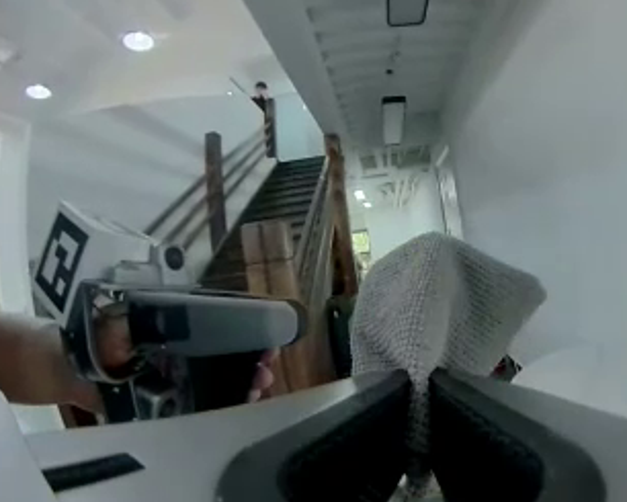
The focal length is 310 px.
**Which lies at a shorter distance from the camera: the spot at (433,46) or the spot at (621,128)?**
spot at (621,128)

**Compare the depth of the spot at (335,105) and the spot at (318,1); which is closer to the camera?**
spot at (318,1)

**Which object, the spot at (337,13) or the spot at (484,187), has more distance to the camera?**
spot at (484,187)

**The spot at (335,105) and the spot at (484,187): distance? [m] Leave out the unit.**
1.5

